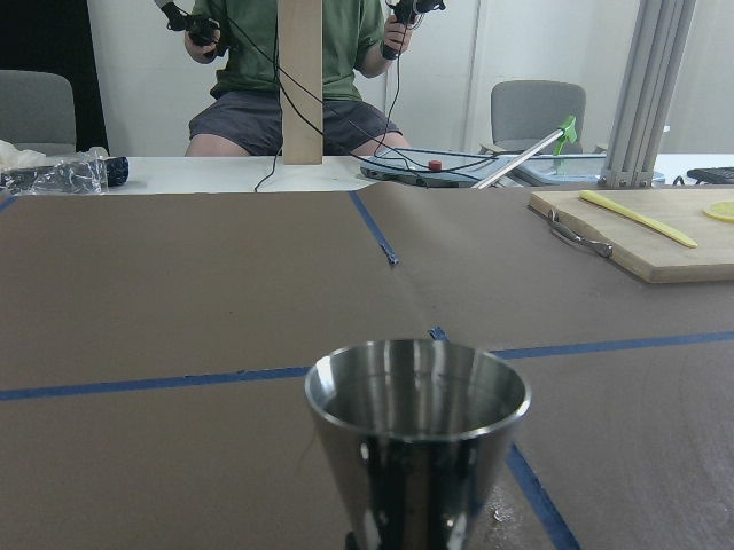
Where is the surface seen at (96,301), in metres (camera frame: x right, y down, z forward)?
(-0.204, 0.018, 0.402)

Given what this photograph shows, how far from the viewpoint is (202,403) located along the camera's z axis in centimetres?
29.9

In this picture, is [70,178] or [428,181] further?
[428,181]

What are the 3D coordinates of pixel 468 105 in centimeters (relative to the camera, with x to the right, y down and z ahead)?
(49.9, -85.2, 263.9)

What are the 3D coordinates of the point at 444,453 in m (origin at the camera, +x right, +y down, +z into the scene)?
(0.021, 0.048, 0.146)

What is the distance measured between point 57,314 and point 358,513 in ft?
1.033

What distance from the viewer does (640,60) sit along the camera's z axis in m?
0.682

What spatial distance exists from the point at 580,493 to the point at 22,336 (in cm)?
35.3

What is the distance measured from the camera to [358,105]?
5.092 ft

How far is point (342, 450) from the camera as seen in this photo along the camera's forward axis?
15.7 cm

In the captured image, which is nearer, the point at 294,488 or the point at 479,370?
the point at 479,370

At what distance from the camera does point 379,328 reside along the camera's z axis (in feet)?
1.251

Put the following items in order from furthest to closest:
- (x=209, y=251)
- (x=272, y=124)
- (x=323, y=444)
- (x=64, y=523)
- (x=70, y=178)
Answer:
(x=272, y=124) → (x=70, y=178) → (x=209, y=251) → (x=64, y=523) → (x=323, y=444)

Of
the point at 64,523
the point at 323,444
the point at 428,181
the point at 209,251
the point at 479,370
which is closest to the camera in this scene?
the point at 323,444

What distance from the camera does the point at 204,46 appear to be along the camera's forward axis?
1.499 metres

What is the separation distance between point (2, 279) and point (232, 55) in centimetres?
133.7

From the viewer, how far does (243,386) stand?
0.315 metres

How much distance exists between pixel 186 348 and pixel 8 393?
3.92 inches

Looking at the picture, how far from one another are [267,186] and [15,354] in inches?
30.82

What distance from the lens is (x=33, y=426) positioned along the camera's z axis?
0.910ft

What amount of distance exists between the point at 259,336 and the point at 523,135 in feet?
7.280

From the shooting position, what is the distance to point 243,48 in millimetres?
1555
